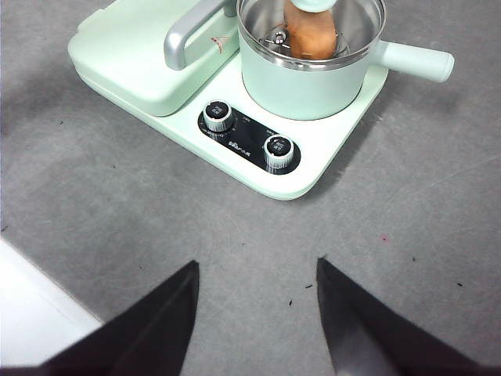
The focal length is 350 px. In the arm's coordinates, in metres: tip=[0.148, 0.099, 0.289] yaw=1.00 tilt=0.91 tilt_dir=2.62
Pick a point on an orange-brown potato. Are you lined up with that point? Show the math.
Orange-brown potato: at (313, 35)
Going straight down, the gripper lands at: (271, 353)
Gap right in the image ≈ 0.049 m
Gap up in the image ≈ 0.290 m
Image right, in the arm's axes = (cos(yaw), sin(yaw)) = (cos(1.00), sin(1.00)) = (0.540, 0.841)
Image up, in the arm's axes = (-sin(yaw), cos(yaw)) = (-0.841, 0.540)
Move = gap right × image right + gap up × image up = 0.049 × (0.540, 0.841) + 0.290 × (-0.841, 0.540) = (-0.217, 0.198) m
New position = tip + move = (0.148, 0.099) + (-0.217, 0.198) = (-0.069, 0.297) m
Distance to move = √((-0.217)² + 0.198²) = 0.294 m
Lined up (within 0.02 m)? 0.294 ≥ 0.02, so no
